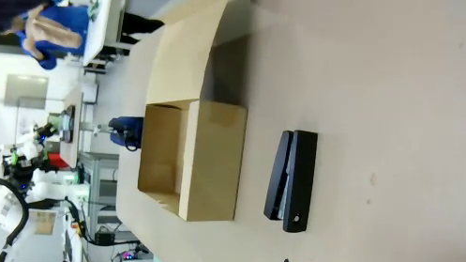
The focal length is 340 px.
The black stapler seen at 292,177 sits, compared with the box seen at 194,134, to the right in the photo.
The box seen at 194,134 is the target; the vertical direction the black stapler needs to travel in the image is up.
